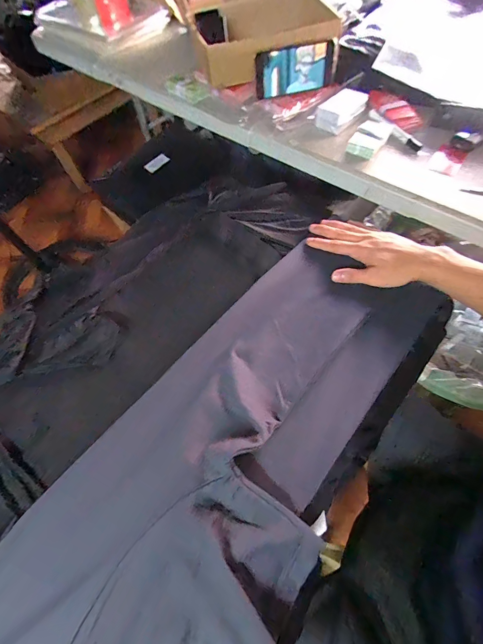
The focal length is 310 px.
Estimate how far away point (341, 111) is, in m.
0.591
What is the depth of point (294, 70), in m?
0.599
